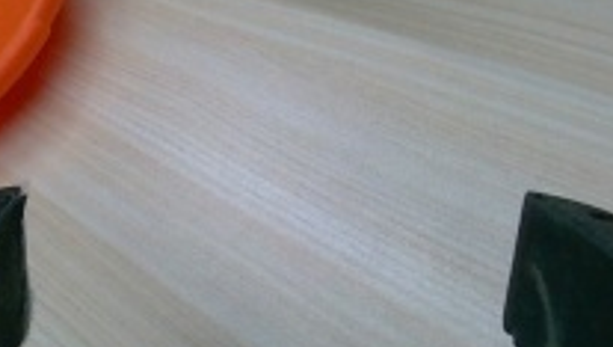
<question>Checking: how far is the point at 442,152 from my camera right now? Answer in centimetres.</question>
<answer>Maybe 17.1 cm.</answer>
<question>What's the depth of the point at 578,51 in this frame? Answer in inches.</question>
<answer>Approximately 7.2 in.</answer>
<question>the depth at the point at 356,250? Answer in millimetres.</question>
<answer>About 158 mm.</answer>
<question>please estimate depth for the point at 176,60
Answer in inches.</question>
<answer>8.1 in, roughly.</answer>
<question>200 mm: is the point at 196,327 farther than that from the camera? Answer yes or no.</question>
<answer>no</answer>
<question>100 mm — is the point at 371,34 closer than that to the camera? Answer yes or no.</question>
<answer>no</answer>
